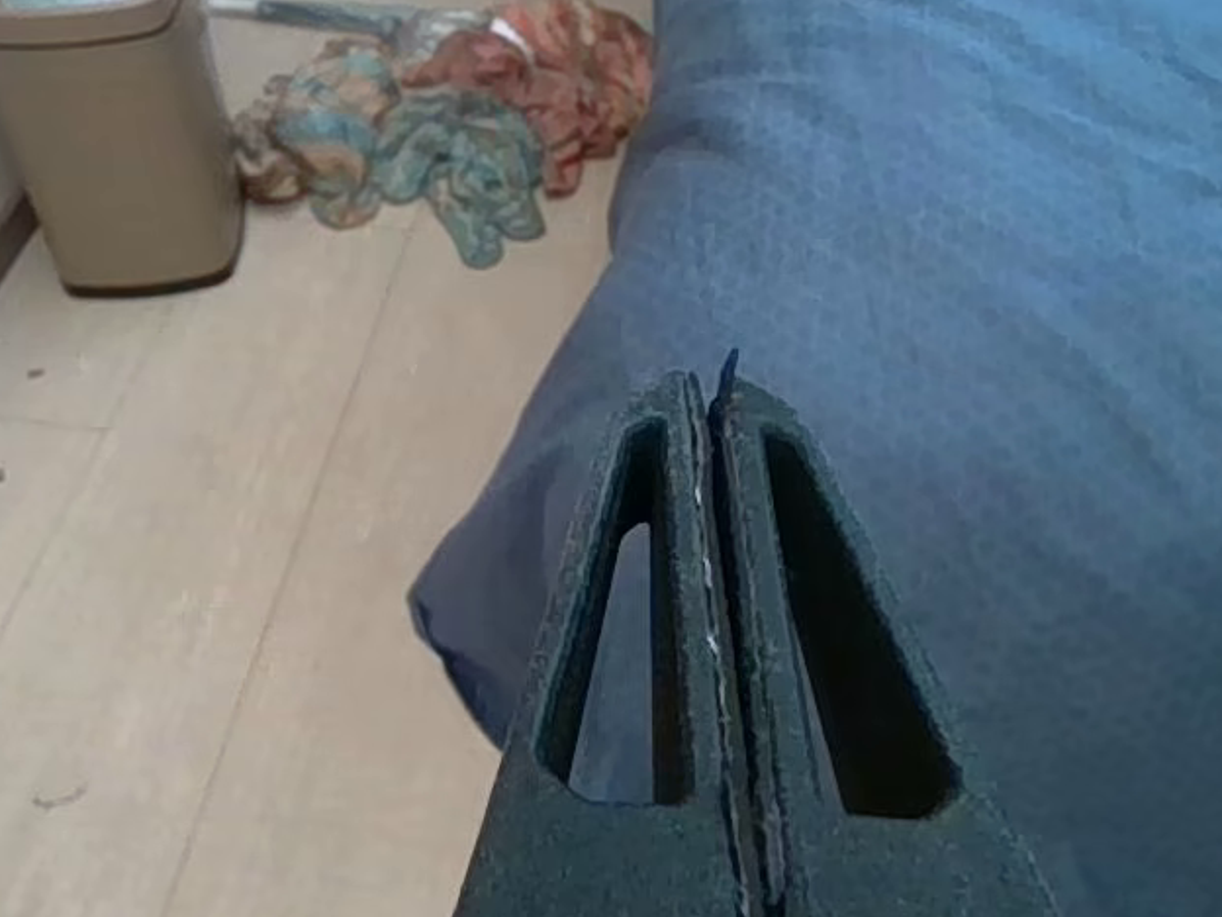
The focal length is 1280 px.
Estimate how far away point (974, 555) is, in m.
0.361
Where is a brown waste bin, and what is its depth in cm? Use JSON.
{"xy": [96, 73], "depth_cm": 107.9}
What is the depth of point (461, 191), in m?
1.338
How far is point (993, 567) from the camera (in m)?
0.361
